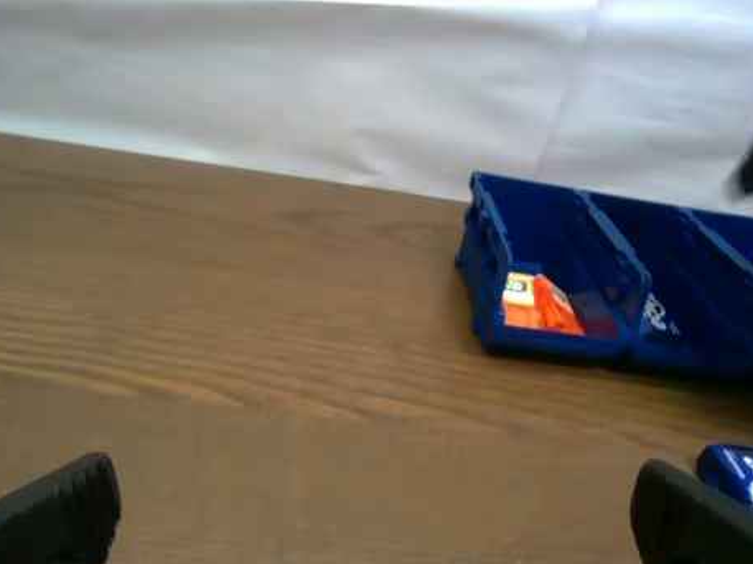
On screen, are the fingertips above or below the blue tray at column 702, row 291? below
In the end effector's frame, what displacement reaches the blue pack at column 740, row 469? 20.5 cm to the right; 15.0 cm down; 16.9 cm forward
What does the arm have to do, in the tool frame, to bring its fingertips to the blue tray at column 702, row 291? 25.4 cm to the right; 11.6 cm down; 33.4 cm forward
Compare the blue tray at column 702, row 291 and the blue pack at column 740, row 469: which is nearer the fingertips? the blue pack
